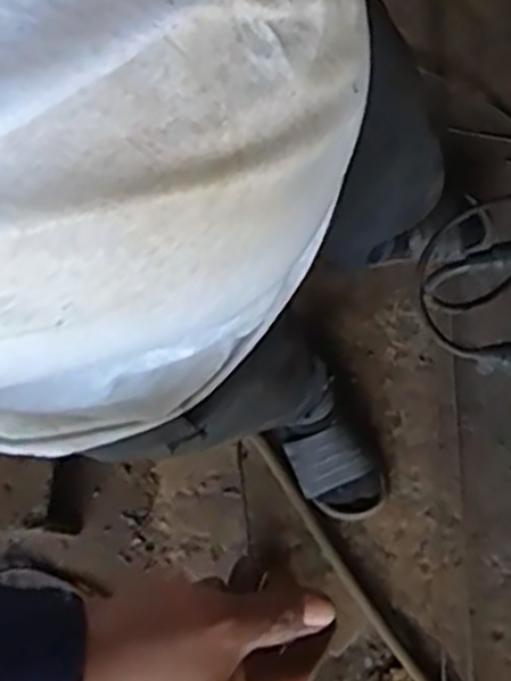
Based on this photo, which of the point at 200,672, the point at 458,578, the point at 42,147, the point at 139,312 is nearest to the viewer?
the point at 42,147

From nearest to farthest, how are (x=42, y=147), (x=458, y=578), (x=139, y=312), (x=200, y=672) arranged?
(x=42, y=147) → (x=139, y=312) → (x=200, y=672) → (x=458, y=578)

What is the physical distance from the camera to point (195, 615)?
386 mm

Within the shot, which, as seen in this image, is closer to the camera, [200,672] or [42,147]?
[42,147]

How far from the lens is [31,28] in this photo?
21.1 centimetres

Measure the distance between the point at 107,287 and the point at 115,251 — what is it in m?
0.016

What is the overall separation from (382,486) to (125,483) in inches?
13.88

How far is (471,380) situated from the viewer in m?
1.165

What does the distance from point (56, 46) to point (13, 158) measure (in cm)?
3.3

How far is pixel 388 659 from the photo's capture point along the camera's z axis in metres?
1.120

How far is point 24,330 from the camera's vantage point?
0.273 metres

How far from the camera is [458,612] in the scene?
1.115 m

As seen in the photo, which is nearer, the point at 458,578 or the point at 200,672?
the point at 200,672

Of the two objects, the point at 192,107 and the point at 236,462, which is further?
the point at 236,462

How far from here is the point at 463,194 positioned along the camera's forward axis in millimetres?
1130

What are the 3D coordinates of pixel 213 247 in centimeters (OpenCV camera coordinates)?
(-1.4, -3.2, 28.2)

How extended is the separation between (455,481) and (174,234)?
0.941m

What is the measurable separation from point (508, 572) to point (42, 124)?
40.34 inches

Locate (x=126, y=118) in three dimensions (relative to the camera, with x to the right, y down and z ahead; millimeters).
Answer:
(-35, -62, 232)

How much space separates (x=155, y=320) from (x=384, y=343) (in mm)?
905

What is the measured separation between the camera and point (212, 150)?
0.821 ft

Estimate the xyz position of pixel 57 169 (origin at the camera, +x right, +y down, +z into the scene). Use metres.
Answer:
(-0.053, -0.047, 0.233)

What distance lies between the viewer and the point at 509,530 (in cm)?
111.0
